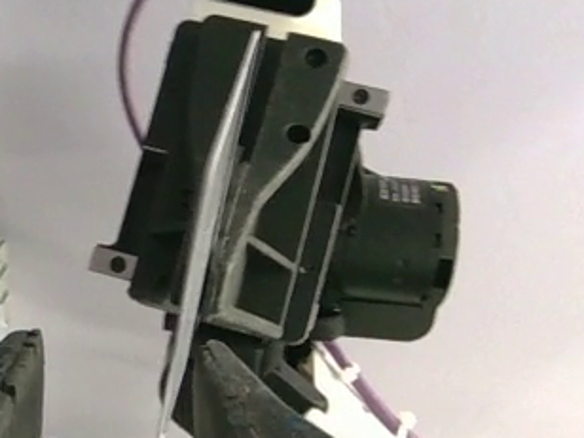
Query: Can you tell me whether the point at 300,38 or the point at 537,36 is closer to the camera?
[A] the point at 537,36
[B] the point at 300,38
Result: B
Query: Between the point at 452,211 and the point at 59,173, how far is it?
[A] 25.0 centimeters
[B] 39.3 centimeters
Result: B
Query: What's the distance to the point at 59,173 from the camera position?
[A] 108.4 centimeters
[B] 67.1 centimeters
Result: B
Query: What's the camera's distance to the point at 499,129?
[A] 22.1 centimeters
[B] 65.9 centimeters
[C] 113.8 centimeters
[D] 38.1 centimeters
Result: B
